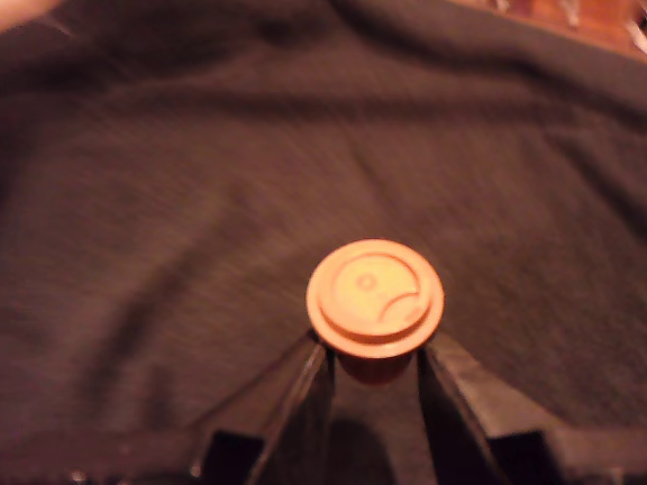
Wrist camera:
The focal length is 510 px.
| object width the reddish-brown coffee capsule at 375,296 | 1.2 in. |
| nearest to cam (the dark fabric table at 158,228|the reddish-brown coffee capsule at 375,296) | The reddish-brown coffee capsule. |
